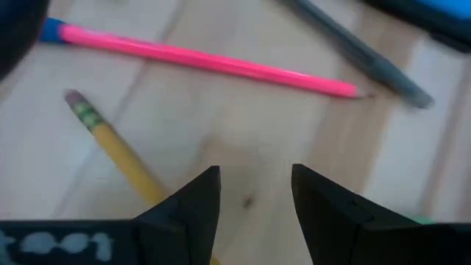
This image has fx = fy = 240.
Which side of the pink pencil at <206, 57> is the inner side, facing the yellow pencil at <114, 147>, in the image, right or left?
left
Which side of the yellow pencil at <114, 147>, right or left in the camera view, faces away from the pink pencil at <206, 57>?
left
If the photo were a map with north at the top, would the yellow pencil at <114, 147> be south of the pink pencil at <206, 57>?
yes
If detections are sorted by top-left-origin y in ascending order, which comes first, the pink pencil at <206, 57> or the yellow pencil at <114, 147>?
the pink pencil
